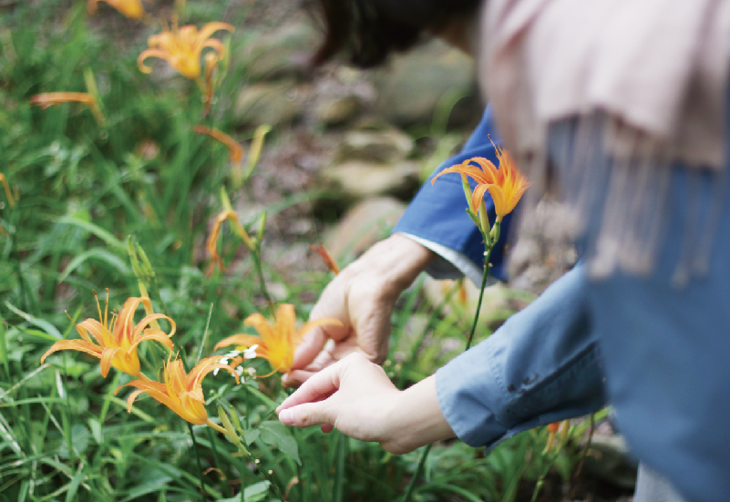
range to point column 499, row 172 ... 65 centimetres
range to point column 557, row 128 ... 42 centimetres
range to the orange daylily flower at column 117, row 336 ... 63 centimetres
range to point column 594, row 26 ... 40 centimetres
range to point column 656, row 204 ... 41 centimetres
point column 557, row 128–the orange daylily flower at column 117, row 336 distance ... 42 centimetres
